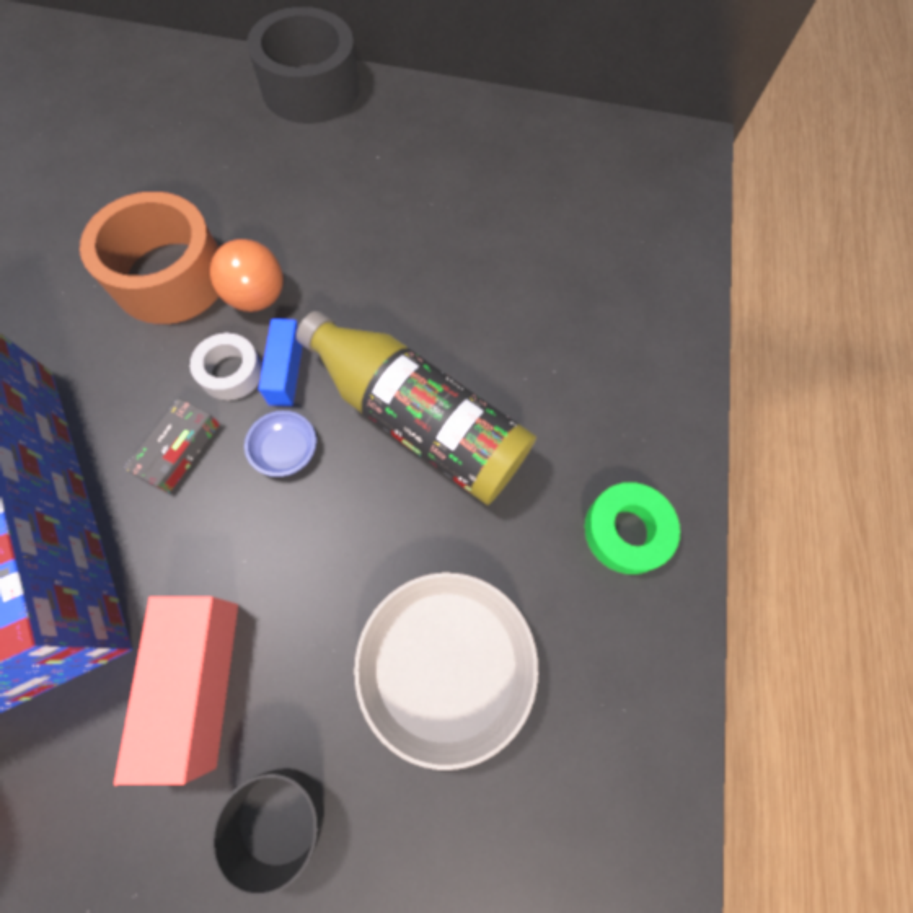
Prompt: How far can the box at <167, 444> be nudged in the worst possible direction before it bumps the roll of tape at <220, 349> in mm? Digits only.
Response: 18

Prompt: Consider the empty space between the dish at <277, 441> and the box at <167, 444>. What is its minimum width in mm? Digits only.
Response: 31

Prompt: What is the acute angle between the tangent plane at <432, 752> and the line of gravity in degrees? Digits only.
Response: 21

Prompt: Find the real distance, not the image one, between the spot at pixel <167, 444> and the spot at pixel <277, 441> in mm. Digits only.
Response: 79

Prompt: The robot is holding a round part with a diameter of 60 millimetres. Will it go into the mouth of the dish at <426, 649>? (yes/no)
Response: yes

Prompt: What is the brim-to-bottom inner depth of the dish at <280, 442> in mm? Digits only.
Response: 11

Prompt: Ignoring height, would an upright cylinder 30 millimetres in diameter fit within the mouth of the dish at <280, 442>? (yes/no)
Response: yes

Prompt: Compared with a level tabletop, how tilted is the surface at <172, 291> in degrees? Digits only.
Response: 90

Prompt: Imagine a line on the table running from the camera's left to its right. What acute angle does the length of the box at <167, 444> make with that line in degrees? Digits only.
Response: 63

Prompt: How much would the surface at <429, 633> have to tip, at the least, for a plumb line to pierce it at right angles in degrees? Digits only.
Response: 0

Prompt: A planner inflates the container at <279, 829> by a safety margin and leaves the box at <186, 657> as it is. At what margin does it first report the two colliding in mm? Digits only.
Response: 23

